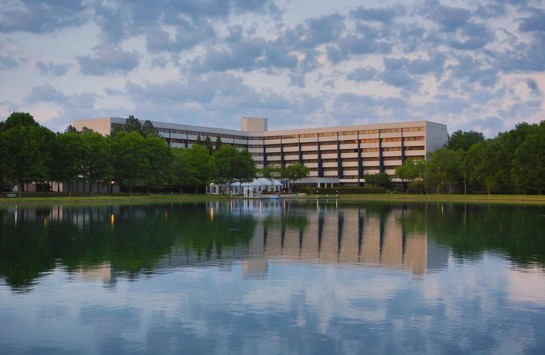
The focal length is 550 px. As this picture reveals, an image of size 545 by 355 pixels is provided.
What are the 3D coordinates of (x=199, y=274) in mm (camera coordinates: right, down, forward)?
(-1952, 2593, 14891)

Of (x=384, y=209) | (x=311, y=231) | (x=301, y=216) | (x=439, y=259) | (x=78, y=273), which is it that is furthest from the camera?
(x=384, y=209)

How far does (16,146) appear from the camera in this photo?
79.8m

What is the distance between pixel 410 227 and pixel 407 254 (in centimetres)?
1229

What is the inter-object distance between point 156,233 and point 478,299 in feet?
58.8

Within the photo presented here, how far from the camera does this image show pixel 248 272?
15.3 metres

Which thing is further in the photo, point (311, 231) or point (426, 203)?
point (426, 203)

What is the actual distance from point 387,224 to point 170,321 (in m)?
24.5

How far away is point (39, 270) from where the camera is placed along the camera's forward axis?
51.0ft

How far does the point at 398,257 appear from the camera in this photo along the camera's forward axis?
60.1 feet

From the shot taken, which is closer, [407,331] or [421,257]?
[407,331]

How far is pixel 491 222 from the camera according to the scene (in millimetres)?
35938

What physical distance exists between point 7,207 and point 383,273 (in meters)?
54.9

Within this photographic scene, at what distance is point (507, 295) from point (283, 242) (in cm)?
1155

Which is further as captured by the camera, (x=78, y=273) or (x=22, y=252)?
(x=22, y=252)

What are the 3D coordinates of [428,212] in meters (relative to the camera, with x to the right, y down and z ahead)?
(13.85, 3.12, 49.25)

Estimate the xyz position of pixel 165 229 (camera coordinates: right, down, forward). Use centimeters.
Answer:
(-562, 275, 2919)

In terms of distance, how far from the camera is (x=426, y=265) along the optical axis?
16.4 m

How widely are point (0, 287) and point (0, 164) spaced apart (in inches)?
2879

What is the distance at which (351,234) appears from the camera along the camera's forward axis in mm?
26453

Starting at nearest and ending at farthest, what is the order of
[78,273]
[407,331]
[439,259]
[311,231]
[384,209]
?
[407,331] → [78,273] → [439,259] → [311,231] → [384,209]

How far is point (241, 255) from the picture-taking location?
61.1 feet

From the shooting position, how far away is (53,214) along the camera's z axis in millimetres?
44875
